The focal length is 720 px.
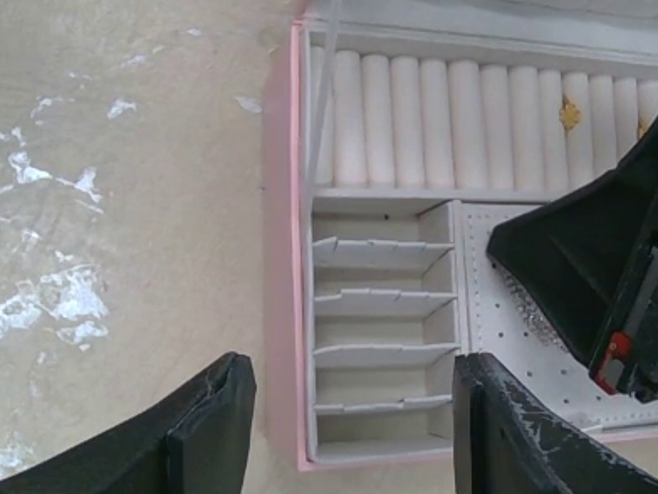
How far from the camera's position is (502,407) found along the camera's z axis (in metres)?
0.108

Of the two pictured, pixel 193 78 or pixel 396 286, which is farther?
pixel 193 78

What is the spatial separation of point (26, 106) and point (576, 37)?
9.67 inches

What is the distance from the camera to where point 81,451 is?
3.76 inches

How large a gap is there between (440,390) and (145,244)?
14.9 centimetres

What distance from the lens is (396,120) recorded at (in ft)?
0.986

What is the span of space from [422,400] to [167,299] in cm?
13.0

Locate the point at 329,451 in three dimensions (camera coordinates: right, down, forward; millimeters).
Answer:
(1, 75, 267)

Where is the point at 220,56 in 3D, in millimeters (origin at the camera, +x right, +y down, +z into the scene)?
(-51, -92, 356)

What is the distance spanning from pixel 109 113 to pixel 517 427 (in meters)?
0.286

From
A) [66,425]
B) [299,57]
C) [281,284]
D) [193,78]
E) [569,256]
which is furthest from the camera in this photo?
[193,78]

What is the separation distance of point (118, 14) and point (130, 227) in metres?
0.101

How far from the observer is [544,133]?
0.316 meters

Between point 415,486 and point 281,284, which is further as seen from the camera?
point 415,486

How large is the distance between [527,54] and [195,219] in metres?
0.168

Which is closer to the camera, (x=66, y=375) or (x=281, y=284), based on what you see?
(x=281, y=284)

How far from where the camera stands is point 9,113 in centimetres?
33.1

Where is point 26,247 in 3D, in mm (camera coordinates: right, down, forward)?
(-130, 0, 326)

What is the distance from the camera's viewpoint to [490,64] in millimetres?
312

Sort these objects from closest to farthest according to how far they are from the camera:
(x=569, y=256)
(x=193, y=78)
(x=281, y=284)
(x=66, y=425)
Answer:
(x=569, y=256) < (x=281, y=284) < (x=66, y=425) < (x=193, y=78)

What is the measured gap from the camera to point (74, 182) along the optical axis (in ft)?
1.096

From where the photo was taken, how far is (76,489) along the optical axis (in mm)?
80

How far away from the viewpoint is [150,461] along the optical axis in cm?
9.0
